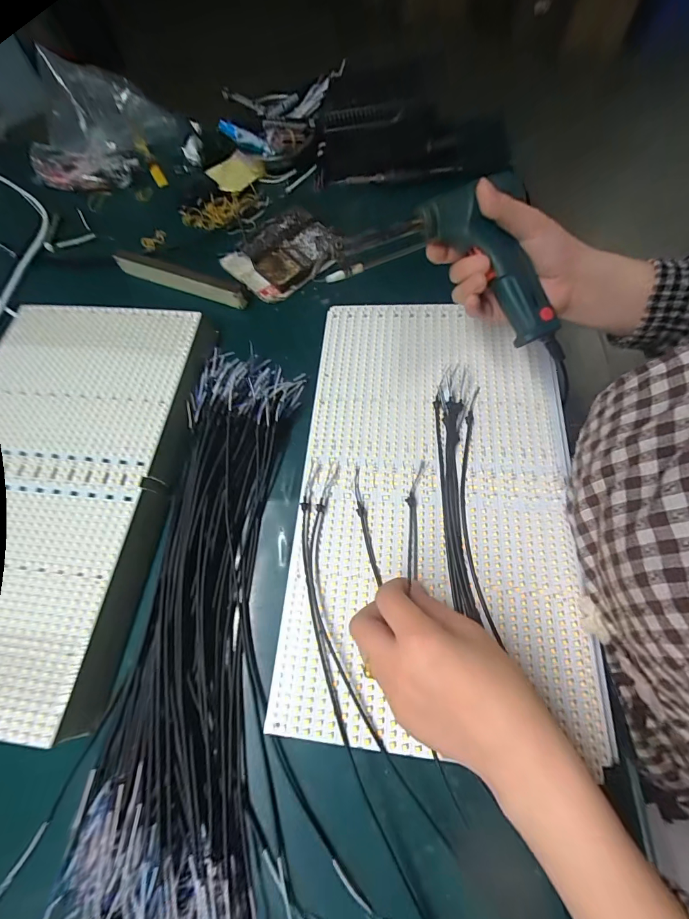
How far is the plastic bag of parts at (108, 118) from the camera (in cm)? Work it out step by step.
Edge pixels: (31, 145), (180, 145)
Physical size: about 24.0 cm
Apparent size = 180 - 31 = 149 px
Focal length: about 370 px
Distance = focal length * physical size / apparent size = 370 * 24.0 / 149 = 59.6 cm
